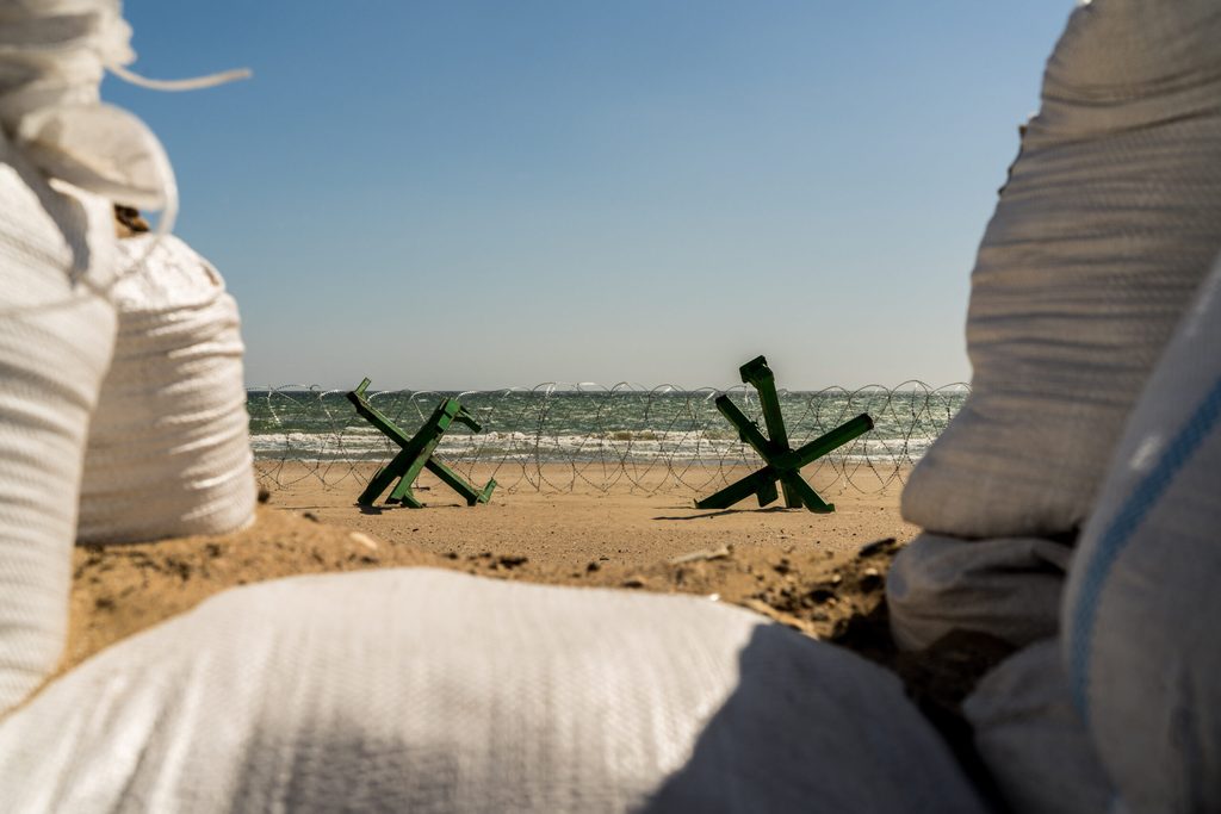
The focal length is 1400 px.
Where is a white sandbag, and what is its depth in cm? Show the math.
Pixel: (169, 407)
Edge pixels: (162, 536), (177, 238)
Span in the image = sqrt((177 - 162)^2 + (536 - 238)^2) = 298 px
Physical span: about 45.0 cm
Depth = focal length * physical span / span in the image = 1400 * 45.0 / 298 = 211.4 cm
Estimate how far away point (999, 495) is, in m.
2.117
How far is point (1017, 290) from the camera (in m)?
2.169
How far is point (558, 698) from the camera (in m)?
1.703
